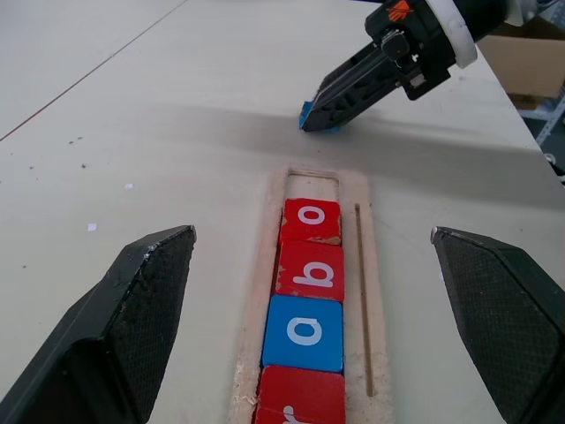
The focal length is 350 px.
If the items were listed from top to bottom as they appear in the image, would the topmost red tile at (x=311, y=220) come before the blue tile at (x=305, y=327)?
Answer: Yes.
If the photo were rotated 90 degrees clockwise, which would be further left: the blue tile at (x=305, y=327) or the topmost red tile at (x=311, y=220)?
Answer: The blue tile.
